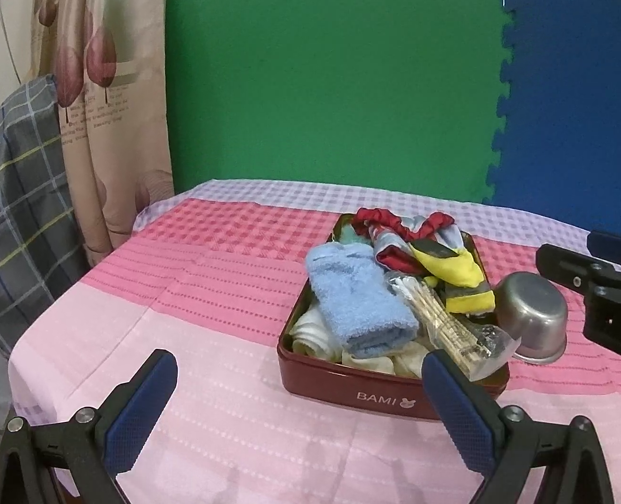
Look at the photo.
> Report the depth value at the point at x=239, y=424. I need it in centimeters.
18.6 cm
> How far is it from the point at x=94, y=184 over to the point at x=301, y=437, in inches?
23.3 in
